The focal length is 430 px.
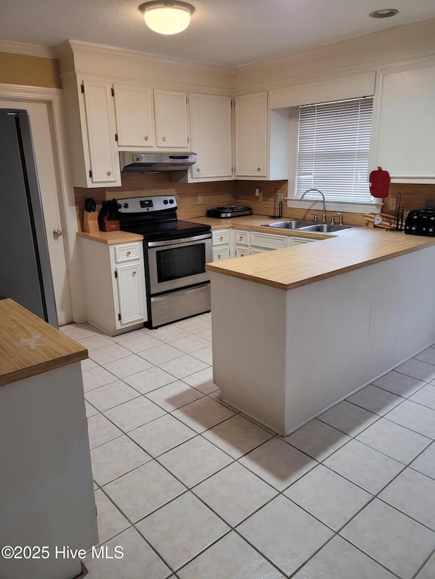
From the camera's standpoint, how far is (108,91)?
3.71 meters

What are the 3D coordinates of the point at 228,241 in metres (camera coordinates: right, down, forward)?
(0.11, -0.51, 4.57)

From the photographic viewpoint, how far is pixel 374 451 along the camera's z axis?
7.47 feet

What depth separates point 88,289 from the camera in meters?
4.19

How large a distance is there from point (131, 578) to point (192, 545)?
26cm

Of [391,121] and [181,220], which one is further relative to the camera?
[181,220]

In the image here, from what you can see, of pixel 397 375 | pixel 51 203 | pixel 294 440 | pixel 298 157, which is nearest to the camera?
pixel 294 440

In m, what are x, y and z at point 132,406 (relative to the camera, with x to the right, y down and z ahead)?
(-0.55, 0.76, 2.77)

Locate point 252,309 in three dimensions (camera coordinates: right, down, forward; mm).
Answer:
(196, 111, 2406)

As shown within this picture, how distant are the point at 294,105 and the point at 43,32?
2282 mm

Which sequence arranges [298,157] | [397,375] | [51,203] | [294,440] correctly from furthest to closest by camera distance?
[298,157] → [51,203] → [397,375] → [294,440]

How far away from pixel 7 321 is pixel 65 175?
249 centimetres

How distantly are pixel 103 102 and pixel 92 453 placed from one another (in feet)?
9.41

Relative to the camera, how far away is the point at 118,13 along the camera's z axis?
9.28 ft

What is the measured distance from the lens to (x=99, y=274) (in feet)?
12.9

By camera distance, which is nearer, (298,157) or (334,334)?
(334,334)

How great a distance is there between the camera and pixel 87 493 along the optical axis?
1568 millimetres

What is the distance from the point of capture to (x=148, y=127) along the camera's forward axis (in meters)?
4.02

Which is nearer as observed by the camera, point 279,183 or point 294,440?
point 294,440

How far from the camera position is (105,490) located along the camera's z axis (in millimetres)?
2051

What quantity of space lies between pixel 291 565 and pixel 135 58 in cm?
393

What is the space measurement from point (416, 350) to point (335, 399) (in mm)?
1088

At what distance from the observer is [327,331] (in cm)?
250
